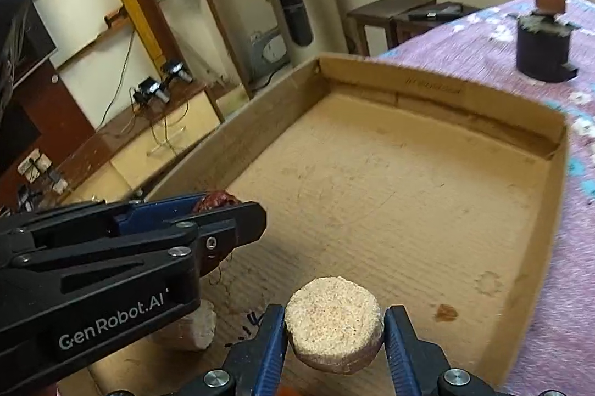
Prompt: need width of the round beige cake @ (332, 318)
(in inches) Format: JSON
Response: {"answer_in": 1.3}

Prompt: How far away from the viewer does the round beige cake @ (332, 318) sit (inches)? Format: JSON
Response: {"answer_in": 4.2}

